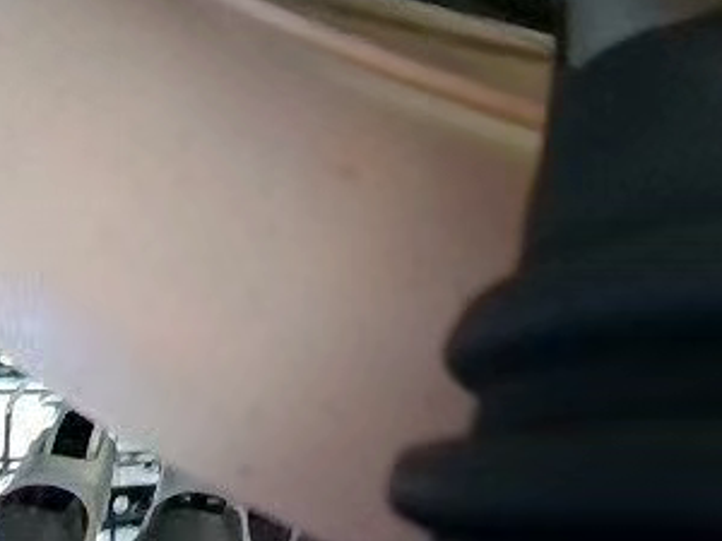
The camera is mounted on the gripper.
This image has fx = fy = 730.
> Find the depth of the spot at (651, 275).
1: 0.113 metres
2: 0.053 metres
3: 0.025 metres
2
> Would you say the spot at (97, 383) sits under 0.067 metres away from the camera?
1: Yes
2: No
2
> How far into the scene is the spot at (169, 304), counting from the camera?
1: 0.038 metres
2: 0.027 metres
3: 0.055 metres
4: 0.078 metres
4
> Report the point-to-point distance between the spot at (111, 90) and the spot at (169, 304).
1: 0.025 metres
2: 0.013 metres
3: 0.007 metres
1
